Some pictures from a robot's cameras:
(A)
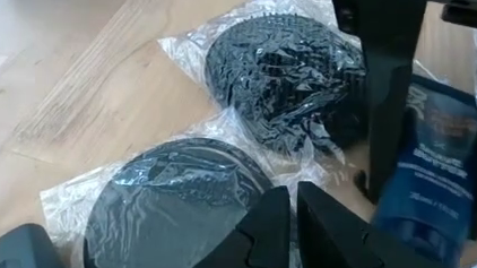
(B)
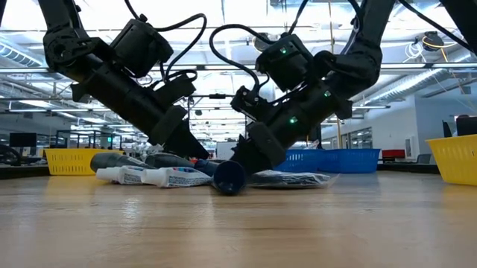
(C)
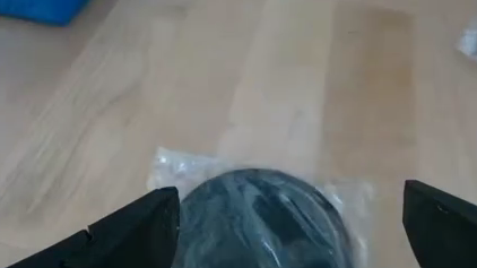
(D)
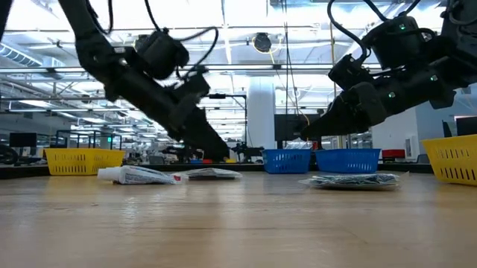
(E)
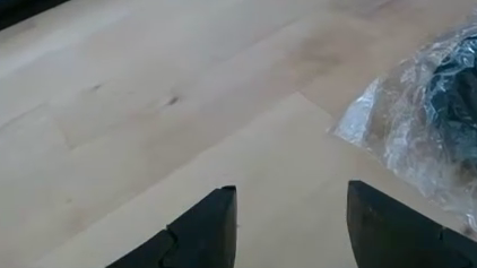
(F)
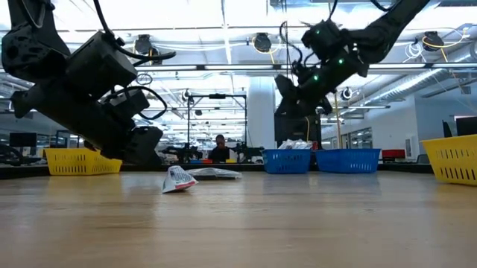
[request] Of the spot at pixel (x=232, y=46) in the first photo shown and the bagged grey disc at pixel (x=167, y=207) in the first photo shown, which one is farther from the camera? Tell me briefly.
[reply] The spot at pixel (x=232, y=46) in the first photo shown is the farther one.
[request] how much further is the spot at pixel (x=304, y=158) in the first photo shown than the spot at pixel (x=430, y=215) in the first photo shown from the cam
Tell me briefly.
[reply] About 46 millimetres further away.
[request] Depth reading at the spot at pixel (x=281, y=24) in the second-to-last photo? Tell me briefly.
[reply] Around 216 millimetres.
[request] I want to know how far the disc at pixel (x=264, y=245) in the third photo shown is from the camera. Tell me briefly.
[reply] Approximately 136 millimetres.
